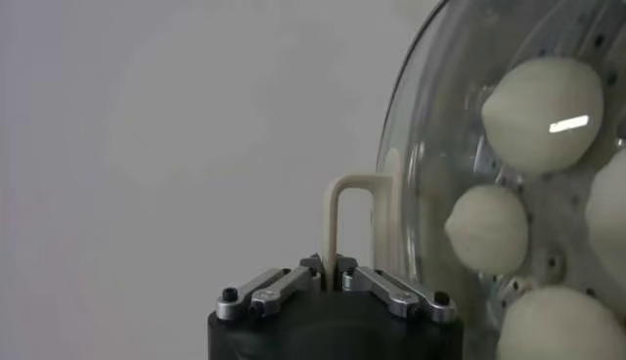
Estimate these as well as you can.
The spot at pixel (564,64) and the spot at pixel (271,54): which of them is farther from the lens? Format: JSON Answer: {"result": "spot at pixel (271,54)"}
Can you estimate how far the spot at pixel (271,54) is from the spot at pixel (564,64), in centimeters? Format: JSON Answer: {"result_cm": 43.0}
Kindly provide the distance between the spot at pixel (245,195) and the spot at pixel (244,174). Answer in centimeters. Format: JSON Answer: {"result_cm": 3.5}
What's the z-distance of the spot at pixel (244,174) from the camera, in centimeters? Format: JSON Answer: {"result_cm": 54.7}
